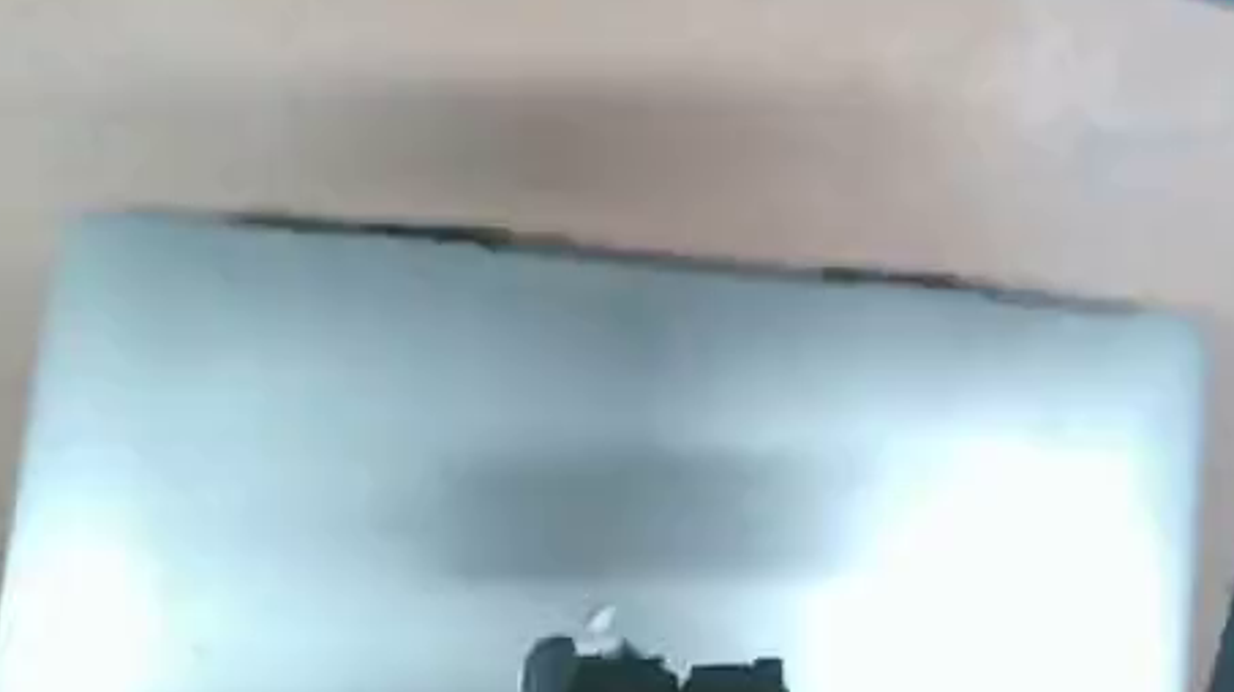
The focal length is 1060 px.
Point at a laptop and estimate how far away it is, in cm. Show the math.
Location: (339, 469)
Endpoints: (0, 608), (1186, 672)
Size in pixels = sqrt((1186 - 0)^2 + (672 - 608)^2) = 1188 px
Physical size: about 29.9 cm
Distance = focal length * physical size / size in pixels = 1060 * 29.9 / 1188 = 26.7 cm
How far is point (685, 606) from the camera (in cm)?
26.2
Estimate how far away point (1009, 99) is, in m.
0.282
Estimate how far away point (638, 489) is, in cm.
26.4
